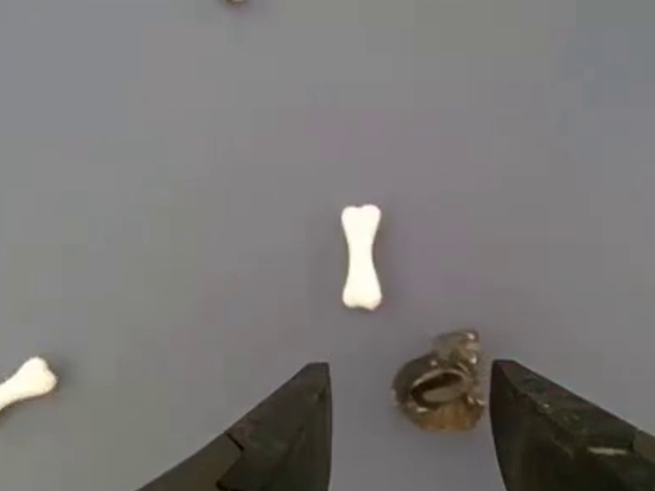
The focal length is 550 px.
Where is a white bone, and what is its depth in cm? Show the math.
Position in the image: (359, 254)
Edge pixels: (361, 205), (361, 307)
Size in pixels = 307 - 205 = 102 px
True size ≈ 2.5 cm
Depth = focal length · true size / size in pixels = 550 · 2.5 / 102 = 13.5 cm
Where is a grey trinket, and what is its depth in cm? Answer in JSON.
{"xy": [439, 381], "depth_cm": 12.3}
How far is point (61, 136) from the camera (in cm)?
14.3
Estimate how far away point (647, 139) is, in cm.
13.4
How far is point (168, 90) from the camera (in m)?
0.141
